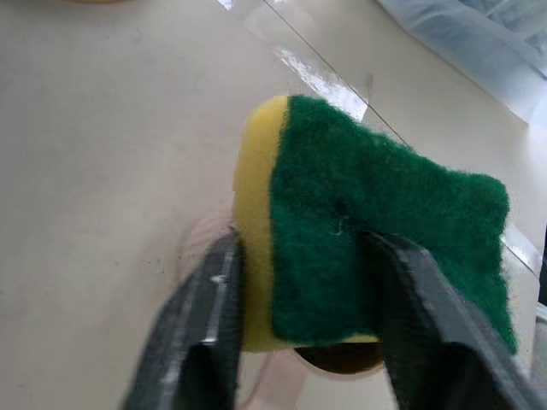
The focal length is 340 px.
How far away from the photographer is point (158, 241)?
0.18 m

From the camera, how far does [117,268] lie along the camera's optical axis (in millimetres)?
165

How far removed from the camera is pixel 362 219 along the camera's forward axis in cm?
9.6

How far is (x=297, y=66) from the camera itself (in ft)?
0.92

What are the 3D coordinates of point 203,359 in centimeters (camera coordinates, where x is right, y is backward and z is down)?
(-1.2, -6.1, 2.8)

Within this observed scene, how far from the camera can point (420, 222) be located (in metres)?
0.10

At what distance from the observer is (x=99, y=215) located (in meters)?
0.17

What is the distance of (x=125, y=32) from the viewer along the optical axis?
0.20 metres

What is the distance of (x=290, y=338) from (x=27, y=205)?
13.9 cm

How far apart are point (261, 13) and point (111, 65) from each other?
14.3cm

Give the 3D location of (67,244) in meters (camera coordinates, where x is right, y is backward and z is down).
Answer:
(-0.094, -0.157, 0.019)

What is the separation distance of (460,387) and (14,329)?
16.4 cm

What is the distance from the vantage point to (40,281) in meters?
0.15

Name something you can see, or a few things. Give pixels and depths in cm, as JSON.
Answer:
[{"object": "sponge", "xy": [342, 231], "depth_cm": 9.2}]

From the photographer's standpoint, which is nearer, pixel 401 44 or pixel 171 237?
pixel 171 237

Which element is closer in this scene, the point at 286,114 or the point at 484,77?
the point at 286,114

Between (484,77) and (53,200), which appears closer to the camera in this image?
(53,200)

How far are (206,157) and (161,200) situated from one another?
0.04 meters
